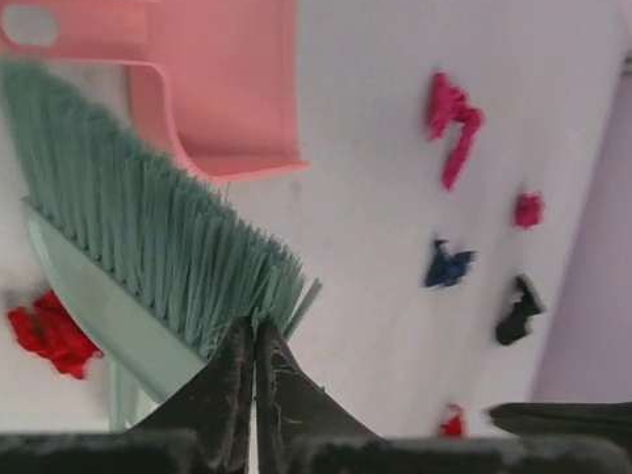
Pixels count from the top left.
Looking through the camera, the spot at (x=358, y=187) is about 42.8 cm away.
The spot at (x=279, y=58) lies at roughly 34.2 cm from the camera.
Of the spot at (x=258, y=188) and the spot at (x=607, y=411), the shallower in depth is the spot at (x=607, y=411).
Along the camera's viewing axis, the spot at (x=386, y=71) is 43.1 cm out.
